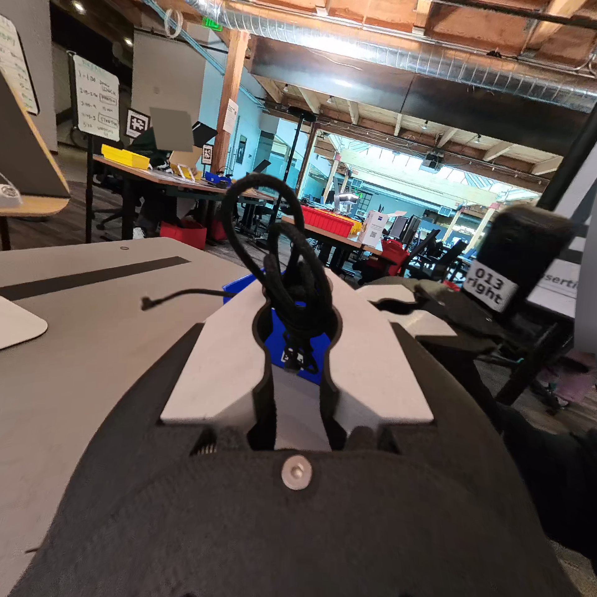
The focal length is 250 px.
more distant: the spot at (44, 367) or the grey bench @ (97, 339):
The grey bench @ (97, 339).
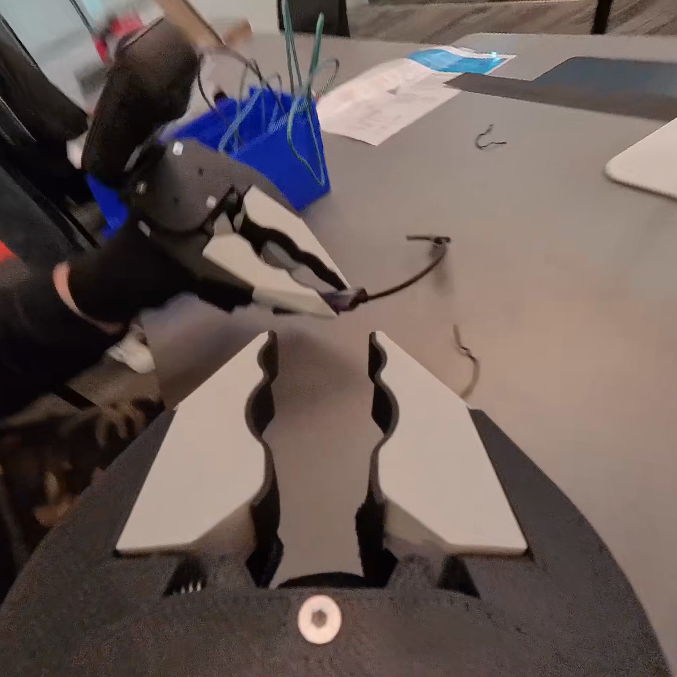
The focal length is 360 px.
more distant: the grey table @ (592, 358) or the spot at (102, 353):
The spot at (102, 353).
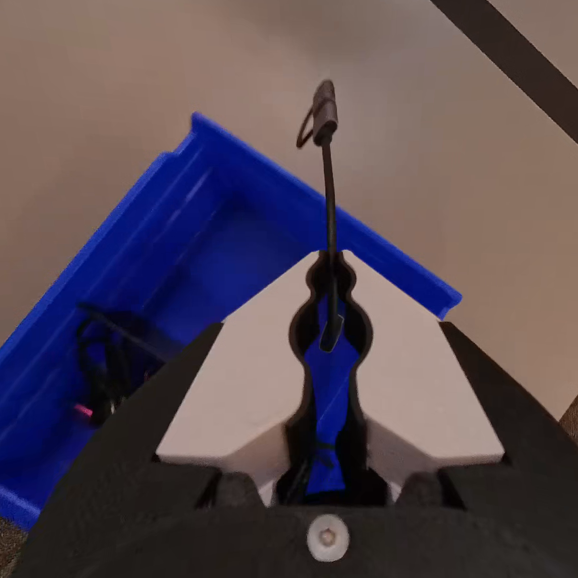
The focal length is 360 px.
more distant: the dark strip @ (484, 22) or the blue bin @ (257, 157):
The dark strip.
